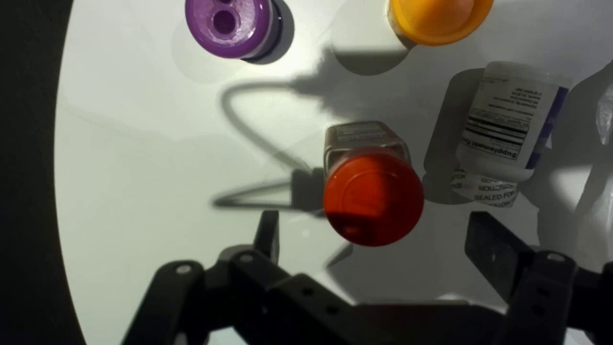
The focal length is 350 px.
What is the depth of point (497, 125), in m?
0.21
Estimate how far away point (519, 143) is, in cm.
20.2
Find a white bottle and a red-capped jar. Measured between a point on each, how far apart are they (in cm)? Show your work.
White bottle: pixel (520, 96), depth ≈ 19.7 cm
Red-capped jar: pixel (373, 193), depth ≈ 15.3 cm
Difference in the image plane ≈ 10.4 cm
Depth difference = 19.7 - 15.3 = 4.4 cm
Total distance = sqrt(difference in the image plane^2 + depth difference^2) = sqrt(10.4^2 + 4.4^2) = 11.3 cm
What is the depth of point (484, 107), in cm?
21.2
